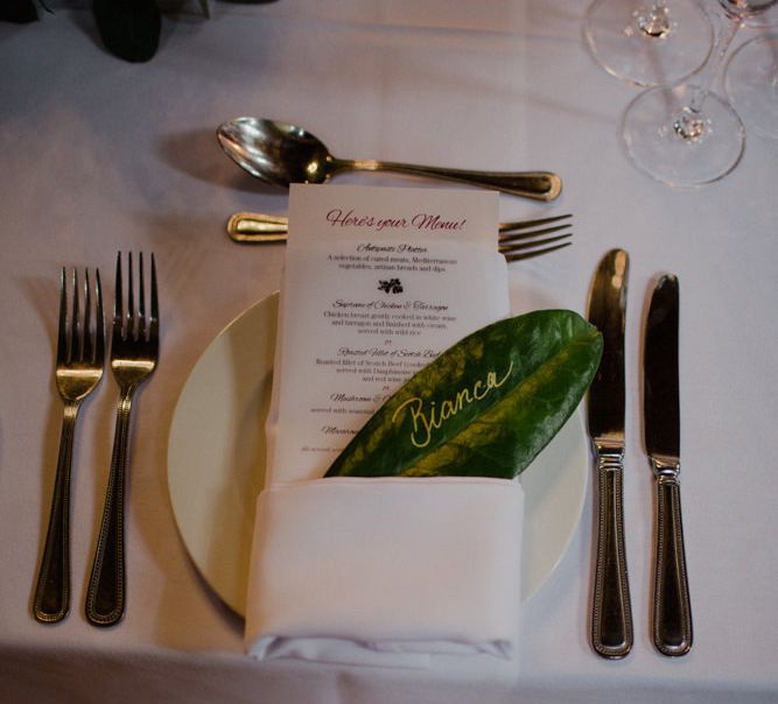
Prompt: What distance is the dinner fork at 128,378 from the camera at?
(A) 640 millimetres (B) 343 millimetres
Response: A

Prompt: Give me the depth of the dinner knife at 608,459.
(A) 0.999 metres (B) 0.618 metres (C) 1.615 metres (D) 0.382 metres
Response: B

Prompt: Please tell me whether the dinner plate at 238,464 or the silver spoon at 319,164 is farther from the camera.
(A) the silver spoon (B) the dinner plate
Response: A

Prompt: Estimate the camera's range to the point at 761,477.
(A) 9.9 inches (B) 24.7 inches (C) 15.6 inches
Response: B

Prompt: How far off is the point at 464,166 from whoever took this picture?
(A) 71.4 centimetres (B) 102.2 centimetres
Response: A

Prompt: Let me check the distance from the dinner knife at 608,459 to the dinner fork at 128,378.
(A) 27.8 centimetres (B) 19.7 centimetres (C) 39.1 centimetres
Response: A

